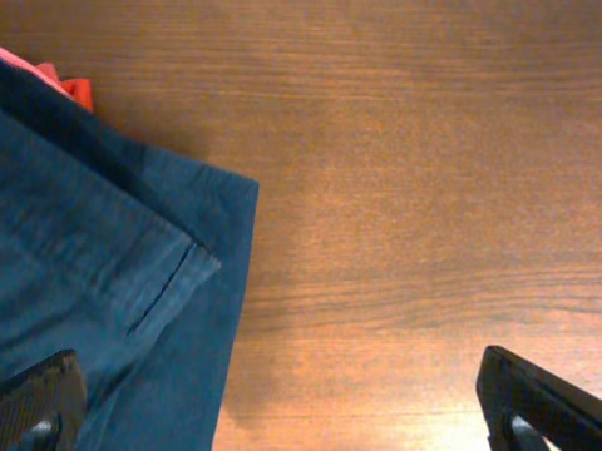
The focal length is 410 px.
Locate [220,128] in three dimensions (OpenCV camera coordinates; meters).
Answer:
(-0.060, -0.072, 0.300)

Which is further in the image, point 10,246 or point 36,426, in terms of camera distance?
point 10,246

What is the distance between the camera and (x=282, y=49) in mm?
308

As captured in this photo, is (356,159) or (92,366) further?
(356,159)

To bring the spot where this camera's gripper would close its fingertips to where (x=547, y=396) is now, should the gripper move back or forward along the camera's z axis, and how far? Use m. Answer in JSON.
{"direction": "back", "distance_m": 0.022}

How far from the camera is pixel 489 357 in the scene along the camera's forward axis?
93 mm

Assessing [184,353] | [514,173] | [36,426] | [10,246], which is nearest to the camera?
[36,426]

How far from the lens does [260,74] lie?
305 mm

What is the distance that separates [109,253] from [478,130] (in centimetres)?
27.1

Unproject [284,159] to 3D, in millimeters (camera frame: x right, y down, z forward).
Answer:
(-13, -49, 302)

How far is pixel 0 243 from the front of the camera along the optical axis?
0.168 m

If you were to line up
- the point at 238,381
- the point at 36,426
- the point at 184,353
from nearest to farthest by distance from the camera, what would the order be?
1. the point at 36,426
2. the point at 184,353
3. the point at 238,381

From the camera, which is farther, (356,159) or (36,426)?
(356,159)

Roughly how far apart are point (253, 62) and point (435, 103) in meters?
0.141

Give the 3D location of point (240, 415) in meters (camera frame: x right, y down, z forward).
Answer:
(-0.043, 0.135, 0.286)

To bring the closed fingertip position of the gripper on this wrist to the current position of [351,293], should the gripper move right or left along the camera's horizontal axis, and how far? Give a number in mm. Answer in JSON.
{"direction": "right", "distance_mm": 41}

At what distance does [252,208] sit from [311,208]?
7.3 centimetres

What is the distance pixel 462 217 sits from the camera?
30.7 centimetres

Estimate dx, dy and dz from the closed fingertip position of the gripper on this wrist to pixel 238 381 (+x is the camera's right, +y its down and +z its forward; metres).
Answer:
(-0.040, 0.077, 0.193)

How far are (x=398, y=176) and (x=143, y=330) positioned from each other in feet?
0.684

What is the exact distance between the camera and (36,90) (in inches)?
7.94

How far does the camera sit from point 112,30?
0.985 feet

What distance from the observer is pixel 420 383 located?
0.296m

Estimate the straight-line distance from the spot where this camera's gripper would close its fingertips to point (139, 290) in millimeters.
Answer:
101

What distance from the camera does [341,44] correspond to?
311mm

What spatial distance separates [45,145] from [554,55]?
356 mm

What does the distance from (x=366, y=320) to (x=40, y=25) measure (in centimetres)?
32.8
